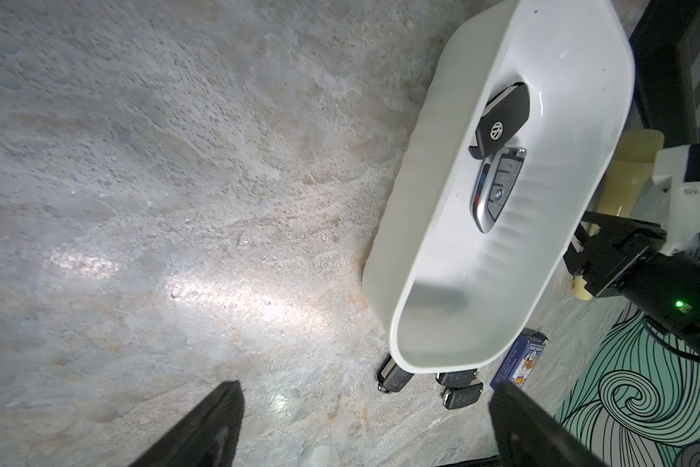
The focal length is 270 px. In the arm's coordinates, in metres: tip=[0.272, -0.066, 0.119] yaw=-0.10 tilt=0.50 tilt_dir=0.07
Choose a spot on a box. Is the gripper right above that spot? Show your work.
Box: pixel (528, 345)
Going straight down, the gripper lands at: (289, 262)
Error right in the image ≈ 0.323 m
Error up in the image ≈ -0.197 m
Image right, in the arm's axes = (cos(yaw), sin(yaw)) = (cos(-0.10), sin(-0.10)) = (0.995, -0.100)
Image up, in the arm's axes = (-sin(yaw), cos(yaw)) = (0.100, 0.995)
Move = error right × image right + error up × image up = 0.323 × (0.995, -0.100) + (-0.197) × (0.100, 0.995) = (0.302, -0.228) m
Target = tip + move = (0.272, -0.066) + (0.302, -0.228) = (0.574, -0.294) m
Distance to move = √(0.302² + (-0.228)²) = 0.378 m
Lined up (within 0.02 m)? 0.378 ≥ 0.02, so no
